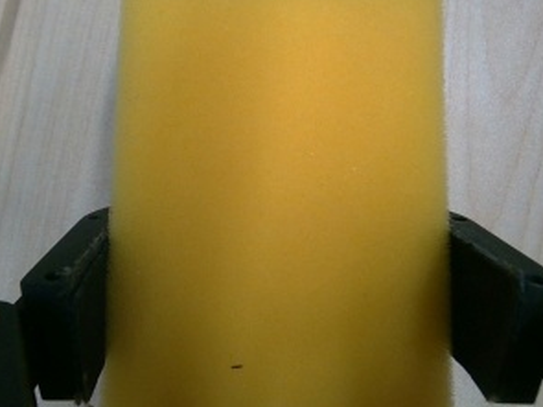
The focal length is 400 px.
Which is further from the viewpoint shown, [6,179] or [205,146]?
[6,179]

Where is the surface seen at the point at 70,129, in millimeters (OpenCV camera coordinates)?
(-60, -22, 115)

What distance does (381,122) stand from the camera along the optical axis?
0.076m

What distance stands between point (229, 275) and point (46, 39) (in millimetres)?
100

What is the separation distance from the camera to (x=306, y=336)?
0.070m

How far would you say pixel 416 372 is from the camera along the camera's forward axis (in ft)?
0.249

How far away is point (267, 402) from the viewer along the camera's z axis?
6.9cm

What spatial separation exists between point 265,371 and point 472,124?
9.7 centimetres

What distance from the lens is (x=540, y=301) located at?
0.068 metres

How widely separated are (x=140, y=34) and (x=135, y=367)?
0.063 metres

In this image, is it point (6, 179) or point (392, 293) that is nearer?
point (392, 293)

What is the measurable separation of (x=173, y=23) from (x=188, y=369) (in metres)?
0.063

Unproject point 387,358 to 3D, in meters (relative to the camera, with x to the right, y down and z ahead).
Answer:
(0.021, 0.028, 0.074)

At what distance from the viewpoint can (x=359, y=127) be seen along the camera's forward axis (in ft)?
0.244

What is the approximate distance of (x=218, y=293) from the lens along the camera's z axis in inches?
2.73

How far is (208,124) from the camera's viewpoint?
7.1 cm

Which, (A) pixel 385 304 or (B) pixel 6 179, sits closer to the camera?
(A) pixel 385 304

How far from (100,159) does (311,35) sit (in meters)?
0.074

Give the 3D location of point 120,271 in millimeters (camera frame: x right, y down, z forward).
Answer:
(-29, 13, 75)

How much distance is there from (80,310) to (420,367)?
0.204 feet

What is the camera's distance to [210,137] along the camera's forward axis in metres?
0.071
